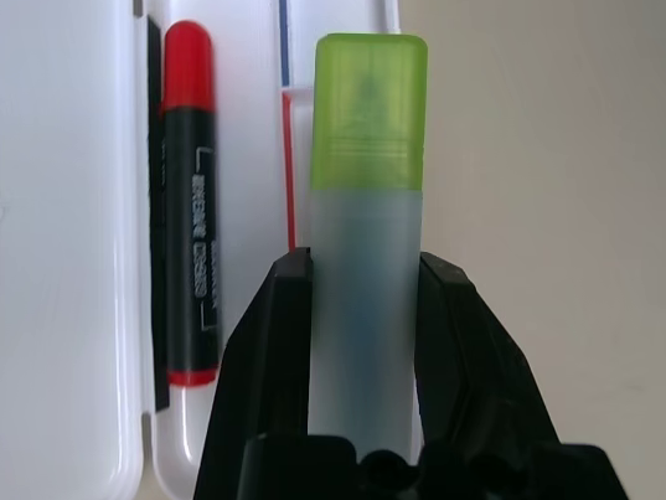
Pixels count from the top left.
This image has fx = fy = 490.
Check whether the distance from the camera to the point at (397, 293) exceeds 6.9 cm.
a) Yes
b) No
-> a)
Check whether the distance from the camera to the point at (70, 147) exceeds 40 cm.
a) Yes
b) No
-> b)
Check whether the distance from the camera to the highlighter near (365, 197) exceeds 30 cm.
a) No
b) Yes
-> a)
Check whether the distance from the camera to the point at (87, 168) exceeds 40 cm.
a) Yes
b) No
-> b)
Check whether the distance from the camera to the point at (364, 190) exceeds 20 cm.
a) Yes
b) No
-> b)
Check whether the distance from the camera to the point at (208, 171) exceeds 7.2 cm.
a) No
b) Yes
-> b)
